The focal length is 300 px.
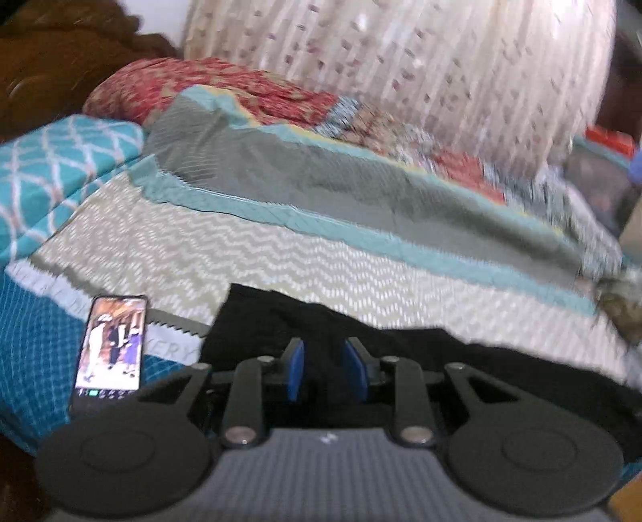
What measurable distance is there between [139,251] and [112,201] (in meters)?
0.177

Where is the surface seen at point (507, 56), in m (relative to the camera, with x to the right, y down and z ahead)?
(0.821, -1.010, 0.902)

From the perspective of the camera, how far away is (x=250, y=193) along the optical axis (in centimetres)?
59.9

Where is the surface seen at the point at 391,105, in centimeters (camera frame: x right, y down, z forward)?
(27.8, -75.2, 114.6)

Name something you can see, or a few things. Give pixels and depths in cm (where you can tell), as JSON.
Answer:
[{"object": "bedspread", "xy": [209, 249], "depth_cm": 41.2}, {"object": "phone", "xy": [111, 345], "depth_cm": 23.4}, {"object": "black pants", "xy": [281, 321]}]

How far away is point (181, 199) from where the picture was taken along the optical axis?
52.6cm

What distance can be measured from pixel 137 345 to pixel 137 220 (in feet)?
0.922

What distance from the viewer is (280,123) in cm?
78.6

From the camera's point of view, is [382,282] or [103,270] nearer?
[103,270]

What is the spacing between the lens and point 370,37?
960 mm

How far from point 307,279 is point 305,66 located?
111.7 cm

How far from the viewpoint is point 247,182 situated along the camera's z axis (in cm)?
62.1

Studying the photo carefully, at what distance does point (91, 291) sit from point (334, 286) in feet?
1.066

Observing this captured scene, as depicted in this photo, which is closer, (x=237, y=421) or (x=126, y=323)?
(x=237, y=421)

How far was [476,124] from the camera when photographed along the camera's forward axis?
1150 millimetres

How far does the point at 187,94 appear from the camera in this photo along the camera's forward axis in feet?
1.988

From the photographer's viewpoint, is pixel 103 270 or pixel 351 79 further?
pixel 351 79

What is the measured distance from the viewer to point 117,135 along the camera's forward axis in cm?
48.4
